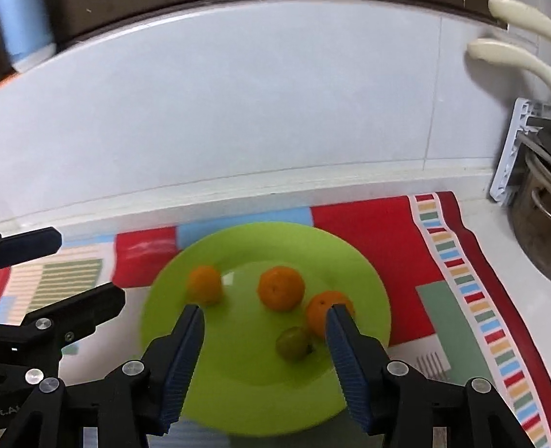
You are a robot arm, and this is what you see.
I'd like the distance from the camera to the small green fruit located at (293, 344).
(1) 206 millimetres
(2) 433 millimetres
(1)
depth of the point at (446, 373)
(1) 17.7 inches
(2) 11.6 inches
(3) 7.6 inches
(3)
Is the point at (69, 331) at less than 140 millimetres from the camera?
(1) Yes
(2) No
(1)
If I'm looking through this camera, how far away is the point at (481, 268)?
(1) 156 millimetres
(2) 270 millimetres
(2)
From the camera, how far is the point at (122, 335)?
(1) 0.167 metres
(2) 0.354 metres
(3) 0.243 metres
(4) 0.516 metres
(3)
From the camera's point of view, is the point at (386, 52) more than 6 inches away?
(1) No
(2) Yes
(2)
